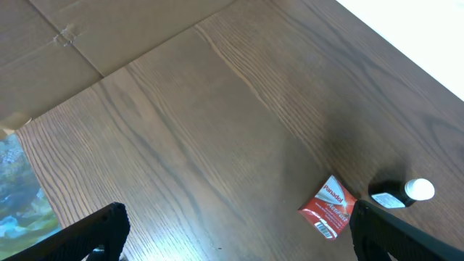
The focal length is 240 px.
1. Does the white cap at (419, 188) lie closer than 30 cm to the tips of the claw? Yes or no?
No.
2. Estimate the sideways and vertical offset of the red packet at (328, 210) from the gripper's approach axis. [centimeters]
It's 16.0 cm to the right and 22.4 cm down in the gripper's frame.
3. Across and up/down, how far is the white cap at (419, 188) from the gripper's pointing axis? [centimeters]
To center the white cap at (419, 188) on the tool axis, the gripper moves 27.0 cm to the right and 15.3 cm down.
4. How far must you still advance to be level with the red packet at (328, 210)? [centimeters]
I'd say 22.7 cm.
